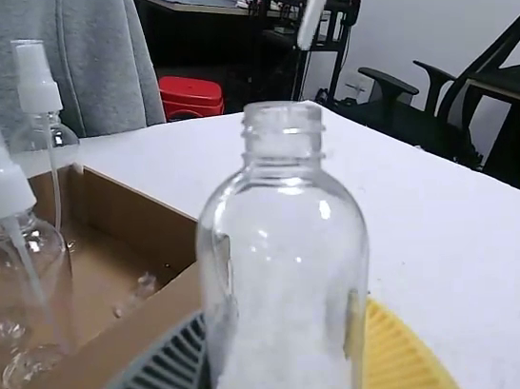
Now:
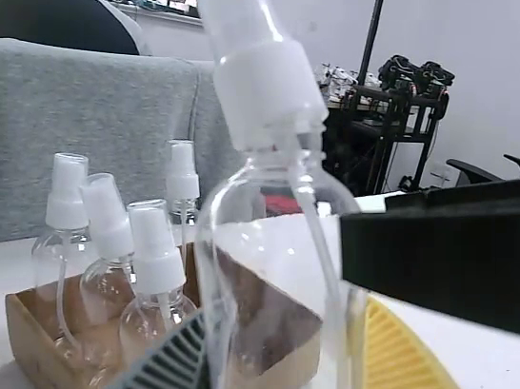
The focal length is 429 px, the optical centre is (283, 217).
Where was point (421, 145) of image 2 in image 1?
[334, 53]
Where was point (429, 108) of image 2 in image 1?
[340, 14]
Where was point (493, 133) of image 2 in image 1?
[403, 39]
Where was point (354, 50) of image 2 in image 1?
out of view
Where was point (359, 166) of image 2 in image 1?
[273, 80]
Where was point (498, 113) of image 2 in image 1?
[407, 18]
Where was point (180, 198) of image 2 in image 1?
[39, 111]
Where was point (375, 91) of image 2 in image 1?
out of view
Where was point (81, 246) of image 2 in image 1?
out of view
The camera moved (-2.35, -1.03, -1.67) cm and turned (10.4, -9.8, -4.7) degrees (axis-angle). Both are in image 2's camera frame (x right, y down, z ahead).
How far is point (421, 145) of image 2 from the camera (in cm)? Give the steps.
Match in image 1: (334, 53)
Lens distortion: small
Without the rotation = (334, 53) rotated by (-10.4, 9.8, 4.7) degrees = (416, 141)
Parallax in x = 416 - 421 = -5 px, too small to triangulate
Depth by eye ≈ 216.6 cm
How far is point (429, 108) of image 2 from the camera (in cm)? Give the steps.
Match in image 1: (340, 14)
Lens distortion: small
Without the rotation = (340, 14) rotated by (-10.4, 9.8, 4.7) degrees = (424, 105)
Parallax in x = 424 - 429 = -5 px, too small to triangulate
Depth by eye ≈ 186.8 cm
